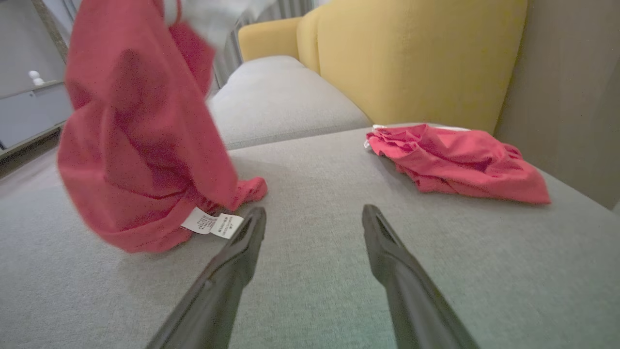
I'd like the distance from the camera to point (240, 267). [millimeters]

78 mm

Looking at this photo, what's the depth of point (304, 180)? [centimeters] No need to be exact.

30 cm

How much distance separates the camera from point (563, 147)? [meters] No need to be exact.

0.48 m

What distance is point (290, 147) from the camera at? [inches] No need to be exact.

16 in

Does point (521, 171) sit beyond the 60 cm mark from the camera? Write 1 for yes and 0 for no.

0

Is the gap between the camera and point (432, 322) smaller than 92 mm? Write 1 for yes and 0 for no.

1

